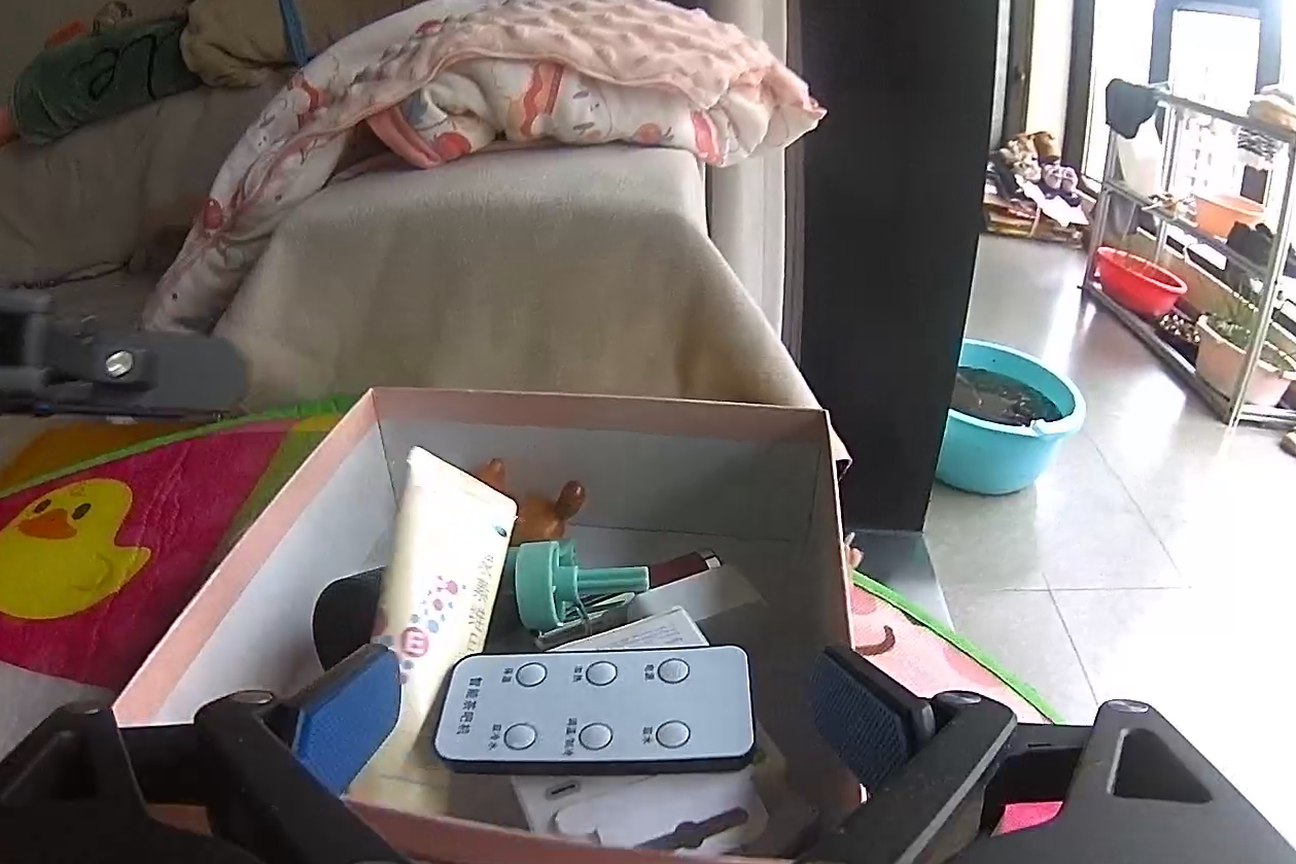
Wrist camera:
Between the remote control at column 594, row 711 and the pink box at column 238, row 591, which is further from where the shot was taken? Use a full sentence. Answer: Comparing the remote control at column 594, row 711 and the pink box at column 238, row 591, the more distant object is the pink box.
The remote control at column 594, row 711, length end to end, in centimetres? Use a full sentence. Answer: Measured end to end, the remote control at column 594, row 711 is approximately 8.1 centimetres.
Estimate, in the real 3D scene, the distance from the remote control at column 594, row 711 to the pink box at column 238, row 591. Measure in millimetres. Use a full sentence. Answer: In the real scene, the remote control at column 594, row 711 and the pink box at column 238, row 591 are separated by 123 millimetres, point to point.
